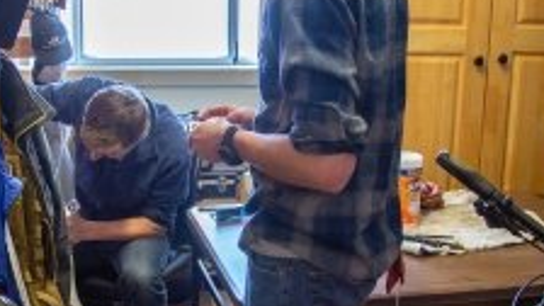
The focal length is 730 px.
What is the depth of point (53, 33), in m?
2.578
